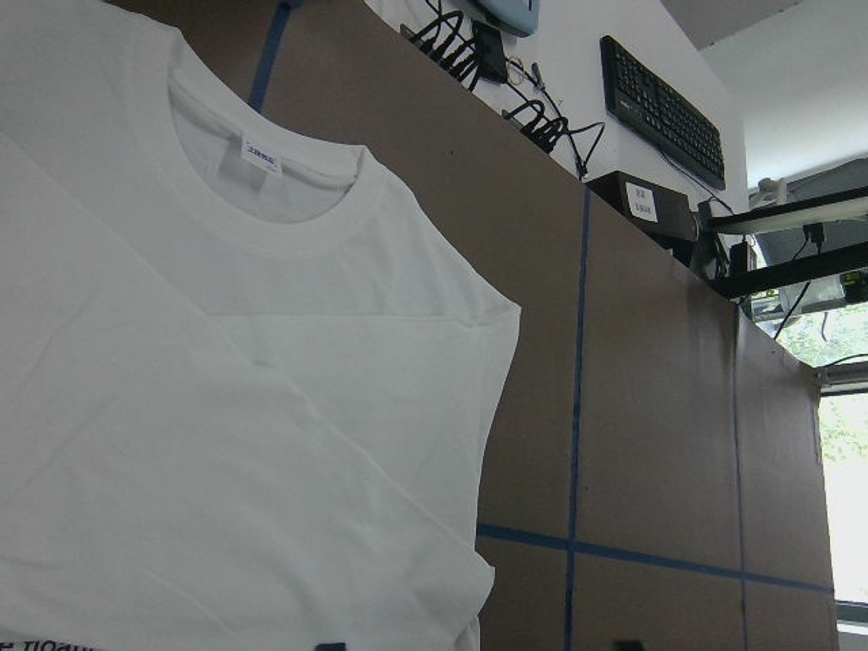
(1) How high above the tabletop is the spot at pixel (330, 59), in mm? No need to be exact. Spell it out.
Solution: zero millimetres
